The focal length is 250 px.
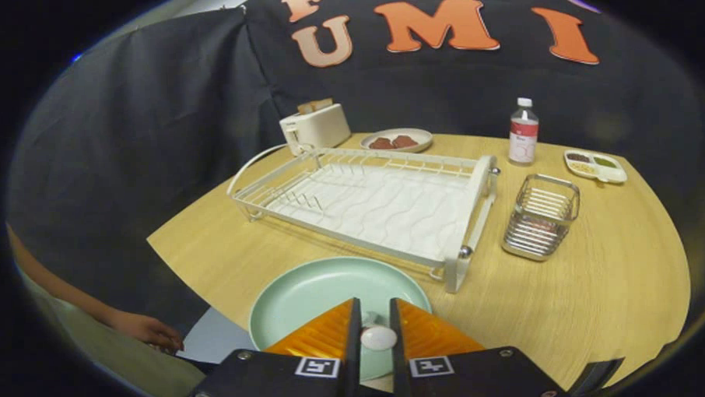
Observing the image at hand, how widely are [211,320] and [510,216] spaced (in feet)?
5.07

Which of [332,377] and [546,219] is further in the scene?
[546,219]

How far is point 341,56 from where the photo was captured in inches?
31.95

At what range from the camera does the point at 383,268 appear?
11.25 inches

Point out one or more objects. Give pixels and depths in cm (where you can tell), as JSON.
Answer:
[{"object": "bottle", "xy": [524, 131], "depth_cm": 40.9}, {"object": "white dish rack", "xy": [367, 205], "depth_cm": 45.3}, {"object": "wooden table", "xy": [610, 291]}, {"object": "white spoon", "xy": [377, 337]}, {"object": "toaster", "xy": [316, 127], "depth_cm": 69.3}, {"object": "divided tray", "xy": [595, 166]}]

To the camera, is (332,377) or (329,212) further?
(329,212)

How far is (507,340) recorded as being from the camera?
18.4cm

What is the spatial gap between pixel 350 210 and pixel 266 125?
37.20 inches

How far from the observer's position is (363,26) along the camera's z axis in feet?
2.21

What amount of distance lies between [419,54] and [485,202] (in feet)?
1.95

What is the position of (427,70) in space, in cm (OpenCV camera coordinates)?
(22.4, -46.3, 67.7)

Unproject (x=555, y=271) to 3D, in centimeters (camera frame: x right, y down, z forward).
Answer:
(25.1, 9.9, 23.0)

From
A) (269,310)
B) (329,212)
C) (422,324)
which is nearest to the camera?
(422,324)

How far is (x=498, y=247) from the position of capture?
298 mm

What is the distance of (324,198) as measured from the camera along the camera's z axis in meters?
0.52

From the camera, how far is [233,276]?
0.38 m

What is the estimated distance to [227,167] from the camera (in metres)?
1.12

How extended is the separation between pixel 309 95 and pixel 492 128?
754mm
